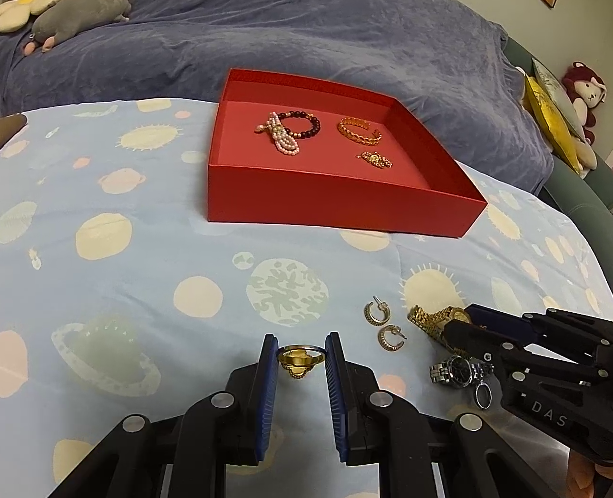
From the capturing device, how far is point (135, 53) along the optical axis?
565 mm

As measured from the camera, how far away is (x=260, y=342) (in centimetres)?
15.6

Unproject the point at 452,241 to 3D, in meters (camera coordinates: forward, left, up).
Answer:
(0.266, -0.144, 0.010)

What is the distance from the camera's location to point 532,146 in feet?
2.911

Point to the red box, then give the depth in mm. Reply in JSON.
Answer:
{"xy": [340, 209], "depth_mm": 217}

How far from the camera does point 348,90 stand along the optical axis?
36.6 centimetres

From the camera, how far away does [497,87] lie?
1002 mm

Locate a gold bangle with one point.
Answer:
[359, 130]

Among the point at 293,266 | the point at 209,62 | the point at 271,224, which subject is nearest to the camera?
the point at 293,266

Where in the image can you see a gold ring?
[301,361]

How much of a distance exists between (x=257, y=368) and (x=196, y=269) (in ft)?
0.333

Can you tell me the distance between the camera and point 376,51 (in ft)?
2.887

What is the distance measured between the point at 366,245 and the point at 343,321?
0.073m

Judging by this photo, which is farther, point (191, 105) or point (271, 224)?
point (191, 105)

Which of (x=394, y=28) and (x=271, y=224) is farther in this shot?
(x=394, y=28)

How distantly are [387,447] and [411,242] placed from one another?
8.22 inches

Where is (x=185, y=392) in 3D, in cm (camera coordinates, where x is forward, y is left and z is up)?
(12.6, 6.1, -7.1)

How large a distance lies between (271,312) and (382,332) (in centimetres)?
7.2

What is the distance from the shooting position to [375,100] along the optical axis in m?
0.382

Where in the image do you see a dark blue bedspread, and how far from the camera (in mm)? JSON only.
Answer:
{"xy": [302, 38], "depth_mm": 763}

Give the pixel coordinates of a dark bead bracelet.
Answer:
(302, 126)

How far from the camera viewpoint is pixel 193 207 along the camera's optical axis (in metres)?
0.210
